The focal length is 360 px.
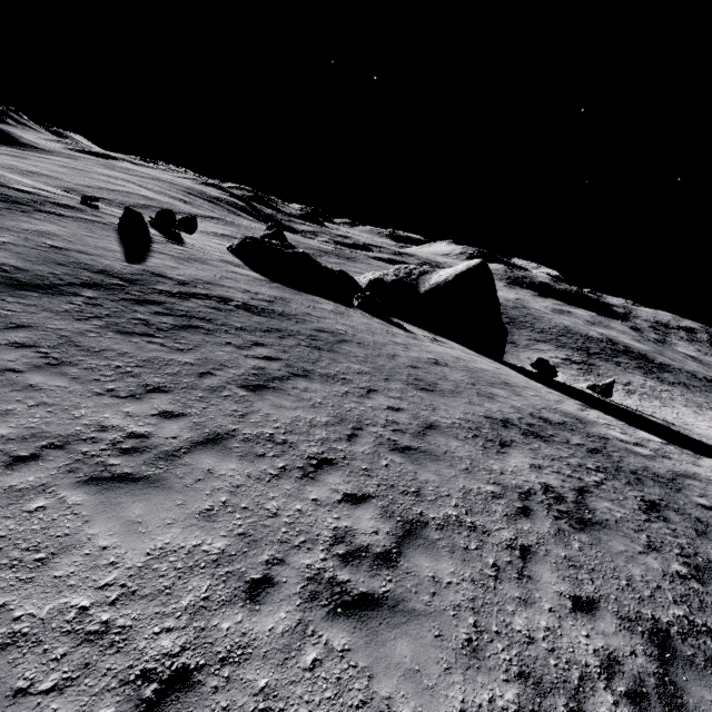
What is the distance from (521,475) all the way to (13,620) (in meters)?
9.38

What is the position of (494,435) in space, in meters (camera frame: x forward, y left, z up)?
(10.72, -4.17, -2.39)

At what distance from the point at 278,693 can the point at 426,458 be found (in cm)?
550

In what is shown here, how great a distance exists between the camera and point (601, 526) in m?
7.96

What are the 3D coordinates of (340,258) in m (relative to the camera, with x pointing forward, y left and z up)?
(74.38, 3.14, 20.34)

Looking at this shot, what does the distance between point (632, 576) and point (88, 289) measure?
16407 mm

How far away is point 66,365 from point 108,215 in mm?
20271

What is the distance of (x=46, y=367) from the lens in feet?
25.0

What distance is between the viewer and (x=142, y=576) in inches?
172

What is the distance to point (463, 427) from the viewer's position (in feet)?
34.6

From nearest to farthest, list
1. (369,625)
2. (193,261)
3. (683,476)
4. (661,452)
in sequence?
(369,625) < (683,476) < (661,452) < (193,261)

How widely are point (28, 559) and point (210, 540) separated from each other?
2.00m

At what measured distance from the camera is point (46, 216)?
59.5ft

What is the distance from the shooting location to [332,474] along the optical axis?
706 cm

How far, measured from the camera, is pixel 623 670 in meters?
5.01

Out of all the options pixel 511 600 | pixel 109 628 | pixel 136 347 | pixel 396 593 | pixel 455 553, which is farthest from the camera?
pixel 136 347

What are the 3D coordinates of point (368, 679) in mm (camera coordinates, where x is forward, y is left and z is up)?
(4039, -145, -3667)

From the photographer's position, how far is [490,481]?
27.5ft

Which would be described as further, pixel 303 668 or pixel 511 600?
pixel 511 600

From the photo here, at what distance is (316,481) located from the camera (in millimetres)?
6766

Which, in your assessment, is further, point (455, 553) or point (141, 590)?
point (455, 553)

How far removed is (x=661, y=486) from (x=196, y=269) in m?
20.3

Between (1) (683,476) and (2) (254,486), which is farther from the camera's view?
(1) (683,476)
